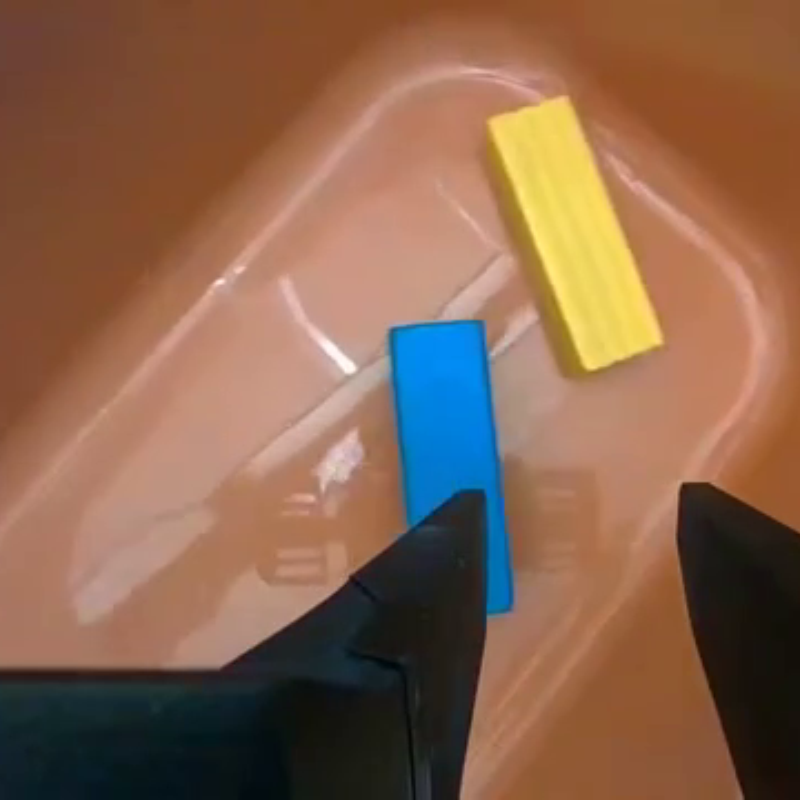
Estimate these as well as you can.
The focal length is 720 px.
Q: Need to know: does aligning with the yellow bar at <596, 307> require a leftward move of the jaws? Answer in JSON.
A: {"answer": false}
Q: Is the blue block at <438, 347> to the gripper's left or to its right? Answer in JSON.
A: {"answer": "left"}
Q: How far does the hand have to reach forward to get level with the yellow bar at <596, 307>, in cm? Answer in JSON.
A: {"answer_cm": 9.2}
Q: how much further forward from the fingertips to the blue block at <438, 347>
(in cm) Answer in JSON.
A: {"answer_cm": 8.0}
